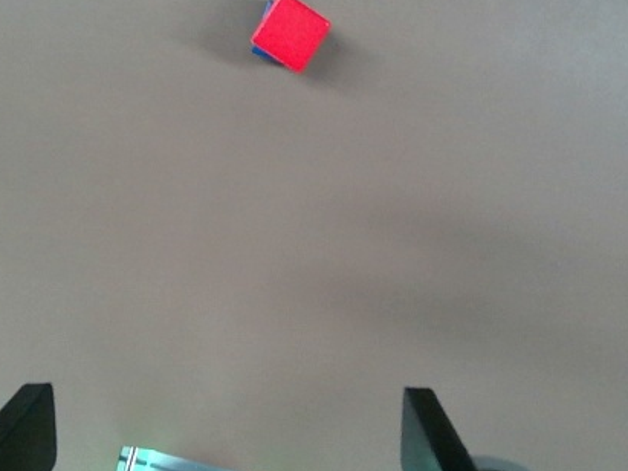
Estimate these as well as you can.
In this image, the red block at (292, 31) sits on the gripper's right.
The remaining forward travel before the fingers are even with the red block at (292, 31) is 352 millimeters.
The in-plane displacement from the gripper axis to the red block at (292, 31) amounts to 29 millimeters right and 151 millimeters up.
